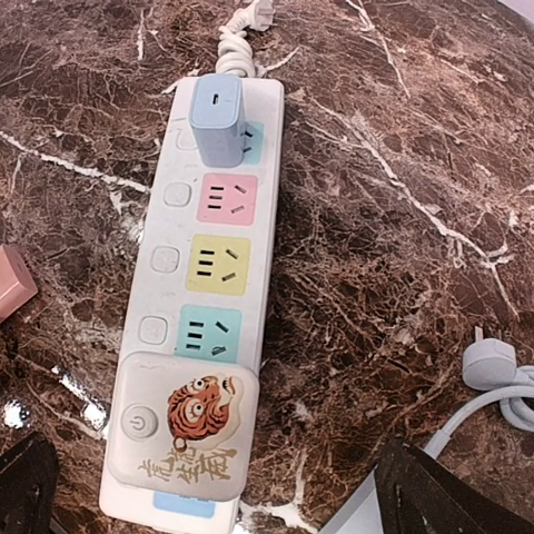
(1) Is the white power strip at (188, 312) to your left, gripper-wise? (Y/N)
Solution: Y
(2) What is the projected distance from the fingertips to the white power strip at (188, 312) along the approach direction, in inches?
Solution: 4.6 inches from the fingertips.
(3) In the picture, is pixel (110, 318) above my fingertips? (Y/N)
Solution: Y.
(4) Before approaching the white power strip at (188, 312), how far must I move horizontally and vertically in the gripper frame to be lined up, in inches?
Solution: It's 0.6 inches left and 1.0 inches down in the gripper's frame.
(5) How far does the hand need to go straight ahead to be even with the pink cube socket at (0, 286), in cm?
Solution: Looks like 14.4 centimetres.
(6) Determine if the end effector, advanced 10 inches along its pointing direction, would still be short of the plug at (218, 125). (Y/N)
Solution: N
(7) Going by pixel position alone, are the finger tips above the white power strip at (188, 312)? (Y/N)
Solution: N.
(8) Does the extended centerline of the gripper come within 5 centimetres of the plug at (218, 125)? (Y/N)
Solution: N
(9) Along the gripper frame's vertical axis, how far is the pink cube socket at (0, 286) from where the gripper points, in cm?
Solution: For the arm to point straight at the pink cube socket at (0, 286), its up/down shift in the tool frame is 2.6 centimetres down.
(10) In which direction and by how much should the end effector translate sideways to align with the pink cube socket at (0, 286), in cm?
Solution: 15.1 centimetres left, approximately.
